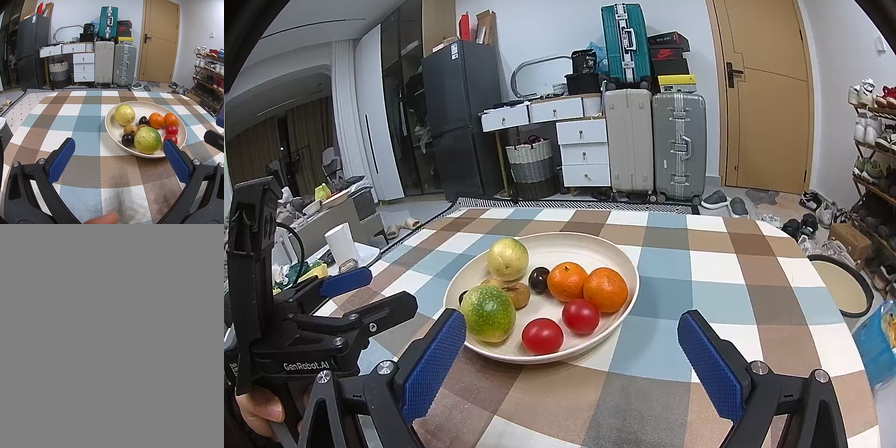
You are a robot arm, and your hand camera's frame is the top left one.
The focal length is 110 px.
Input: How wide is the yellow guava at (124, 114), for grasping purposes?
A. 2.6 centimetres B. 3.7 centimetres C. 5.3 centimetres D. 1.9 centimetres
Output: C.
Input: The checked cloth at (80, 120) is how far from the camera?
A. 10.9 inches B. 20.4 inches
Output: A.
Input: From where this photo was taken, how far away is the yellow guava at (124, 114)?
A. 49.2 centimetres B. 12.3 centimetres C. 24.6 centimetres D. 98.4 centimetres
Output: C.
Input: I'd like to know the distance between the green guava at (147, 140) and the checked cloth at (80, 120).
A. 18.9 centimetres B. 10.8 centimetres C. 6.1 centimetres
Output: A.
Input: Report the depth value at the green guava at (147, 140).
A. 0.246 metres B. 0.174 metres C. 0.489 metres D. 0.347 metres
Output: B.
